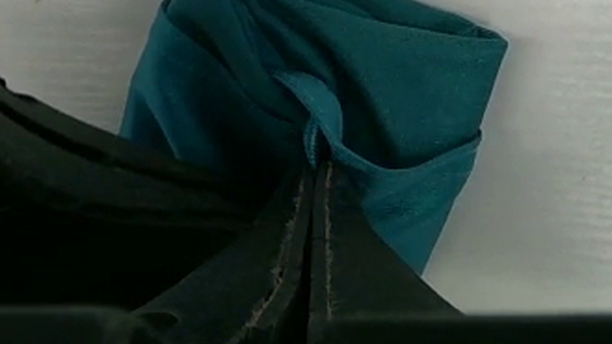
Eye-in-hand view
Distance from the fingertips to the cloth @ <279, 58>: 30 mm.
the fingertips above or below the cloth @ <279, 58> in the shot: Below.
